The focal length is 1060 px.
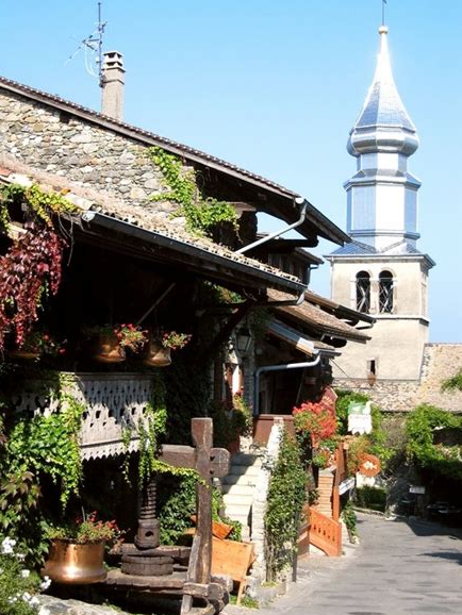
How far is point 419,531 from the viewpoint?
34.5 m

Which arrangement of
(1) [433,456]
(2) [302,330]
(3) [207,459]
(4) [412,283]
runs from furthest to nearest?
(4) [412,283]
(1) [433,456]
(2) [302,330]
(3) [207,459]

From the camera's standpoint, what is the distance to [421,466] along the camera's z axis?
40106 mm

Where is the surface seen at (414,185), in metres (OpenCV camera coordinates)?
(8.99, -5.97, 51.84)

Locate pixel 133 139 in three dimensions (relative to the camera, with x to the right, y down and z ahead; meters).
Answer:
(-1.54, -2.65, 16.70)

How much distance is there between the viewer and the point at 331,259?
5243 cm

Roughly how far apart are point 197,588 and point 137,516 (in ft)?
6.11

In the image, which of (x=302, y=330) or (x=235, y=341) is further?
(x=302, y=330)

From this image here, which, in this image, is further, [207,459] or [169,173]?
[169,173]

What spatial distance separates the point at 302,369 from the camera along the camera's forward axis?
22063 mm

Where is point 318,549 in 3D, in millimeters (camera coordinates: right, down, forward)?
(1899, 5238, 22929)

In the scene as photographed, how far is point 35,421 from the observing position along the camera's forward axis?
31.9ft

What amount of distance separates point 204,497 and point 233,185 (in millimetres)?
6294

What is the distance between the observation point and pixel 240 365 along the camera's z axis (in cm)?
1785

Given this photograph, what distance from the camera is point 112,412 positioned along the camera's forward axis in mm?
11100

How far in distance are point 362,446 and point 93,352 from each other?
17713 mm

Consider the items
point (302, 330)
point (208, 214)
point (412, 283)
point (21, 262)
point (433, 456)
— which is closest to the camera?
point (21, 262)

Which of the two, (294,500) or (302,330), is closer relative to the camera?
(294,500)

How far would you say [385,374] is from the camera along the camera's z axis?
5012 centimetres

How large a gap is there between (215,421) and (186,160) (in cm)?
408

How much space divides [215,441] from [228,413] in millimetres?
1171

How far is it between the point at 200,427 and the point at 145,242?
2855 mm

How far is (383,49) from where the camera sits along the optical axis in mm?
52951
